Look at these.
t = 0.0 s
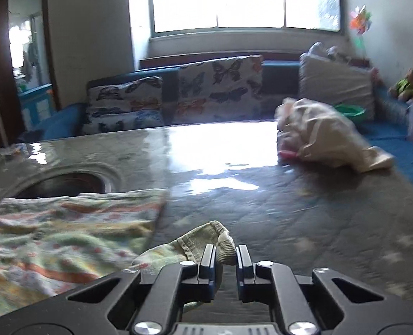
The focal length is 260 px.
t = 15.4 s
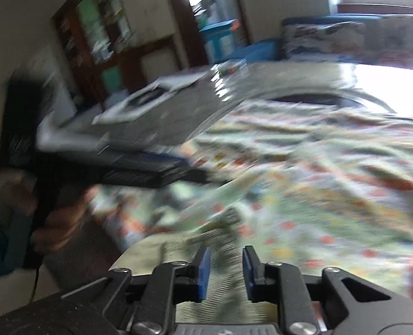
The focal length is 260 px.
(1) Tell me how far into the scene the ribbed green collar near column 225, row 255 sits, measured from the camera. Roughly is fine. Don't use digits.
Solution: nineteen centimetres
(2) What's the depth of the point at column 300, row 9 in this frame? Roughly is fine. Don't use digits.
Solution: one hundred seventy-seven centimetres
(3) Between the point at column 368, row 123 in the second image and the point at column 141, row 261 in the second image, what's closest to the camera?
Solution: the point at column 141, row 261 in the second image
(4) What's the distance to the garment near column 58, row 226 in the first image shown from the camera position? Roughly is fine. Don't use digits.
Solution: thirty-one centimetres
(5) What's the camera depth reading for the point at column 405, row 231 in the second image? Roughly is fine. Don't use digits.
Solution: fifteen centimetres
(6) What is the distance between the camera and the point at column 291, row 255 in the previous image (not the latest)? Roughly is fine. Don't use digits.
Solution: twenty-four centimetres
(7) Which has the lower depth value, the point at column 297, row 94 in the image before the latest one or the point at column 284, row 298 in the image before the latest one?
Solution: the point at column 284, row 298 in the image before the latest one
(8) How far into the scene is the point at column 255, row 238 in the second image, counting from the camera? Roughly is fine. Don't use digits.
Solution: twenty centimetres
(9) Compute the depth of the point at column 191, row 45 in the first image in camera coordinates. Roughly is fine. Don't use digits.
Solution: two hundred forty-six centimetres
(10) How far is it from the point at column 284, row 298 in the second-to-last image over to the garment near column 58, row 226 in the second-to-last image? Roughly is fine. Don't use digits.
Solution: thirty-three centimetres
